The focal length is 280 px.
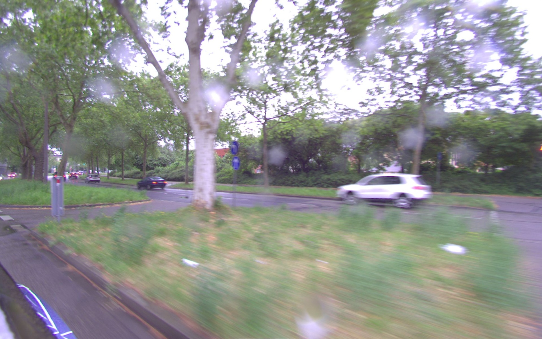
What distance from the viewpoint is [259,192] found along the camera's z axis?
2280cm

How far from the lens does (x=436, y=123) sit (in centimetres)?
2111

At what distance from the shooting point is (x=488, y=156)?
21.5 meters

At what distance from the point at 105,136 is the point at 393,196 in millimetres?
43802

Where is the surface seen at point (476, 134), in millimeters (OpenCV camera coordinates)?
(14298, -2291, 19187)

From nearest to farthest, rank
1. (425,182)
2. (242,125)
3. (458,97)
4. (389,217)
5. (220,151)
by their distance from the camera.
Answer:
(389,217) < (425,182) < (458,97) < (242,125) < (220,151)

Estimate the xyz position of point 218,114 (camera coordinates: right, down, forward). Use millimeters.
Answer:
(-1595, -1737, 9280)

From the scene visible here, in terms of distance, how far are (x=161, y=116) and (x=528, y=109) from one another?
30.2 m

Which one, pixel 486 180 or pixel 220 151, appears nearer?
pixel 486 180

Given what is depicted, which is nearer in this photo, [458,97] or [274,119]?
[458,97]

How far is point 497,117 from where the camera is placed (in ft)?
64.5

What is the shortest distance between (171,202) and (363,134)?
16.9 meters

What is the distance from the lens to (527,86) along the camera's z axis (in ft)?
48.4

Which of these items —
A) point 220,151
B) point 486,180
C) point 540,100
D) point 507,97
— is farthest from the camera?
point 220,151

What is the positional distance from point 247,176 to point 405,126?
24226 mm

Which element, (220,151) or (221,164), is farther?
(220,151)

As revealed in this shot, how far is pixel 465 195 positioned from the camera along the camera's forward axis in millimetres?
17411

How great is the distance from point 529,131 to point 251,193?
18.9 meters

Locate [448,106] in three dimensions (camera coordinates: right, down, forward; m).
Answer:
(11.78, -3.94, 18.30)

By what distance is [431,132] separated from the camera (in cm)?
2085

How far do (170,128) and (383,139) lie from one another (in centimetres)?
2591

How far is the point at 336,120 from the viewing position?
19970 millimetres

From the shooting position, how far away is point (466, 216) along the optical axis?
22.6 ft
